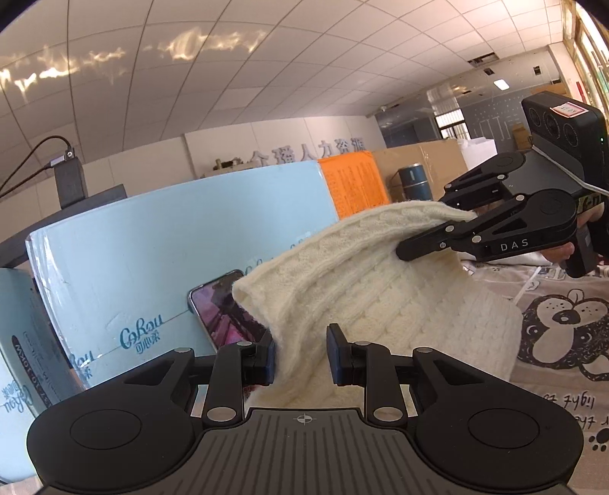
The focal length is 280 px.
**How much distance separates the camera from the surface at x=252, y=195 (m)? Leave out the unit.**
0.38

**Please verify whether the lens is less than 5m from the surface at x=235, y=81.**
Yep.

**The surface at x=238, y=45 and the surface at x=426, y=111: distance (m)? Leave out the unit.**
4.75

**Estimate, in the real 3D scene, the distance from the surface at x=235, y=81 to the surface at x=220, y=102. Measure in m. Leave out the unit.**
0.51

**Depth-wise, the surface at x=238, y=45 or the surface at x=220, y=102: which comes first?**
surface at x=238, y=45

